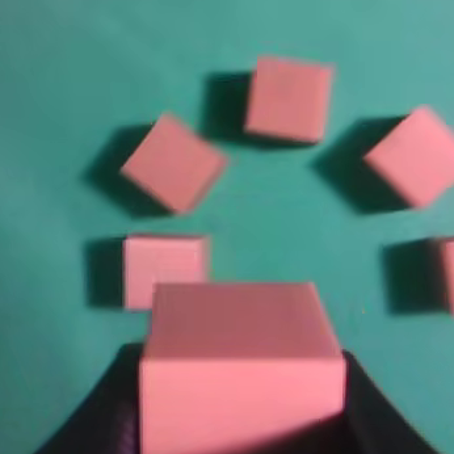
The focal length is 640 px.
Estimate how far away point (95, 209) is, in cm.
27.9
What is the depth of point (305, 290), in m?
0.117
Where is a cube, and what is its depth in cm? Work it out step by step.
Pixel: (421, 158)
Opposite edges: (392, 129), (449, 187)
Span in the image = √((449 − 392)² + (187 − 129)²) = 81 px
Actual span ≈ 3.1 cm
Distance = focal length × actual span / span in the image = 640 × 3.1 / 81 = 24.5 cm
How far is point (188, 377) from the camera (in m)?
0.089
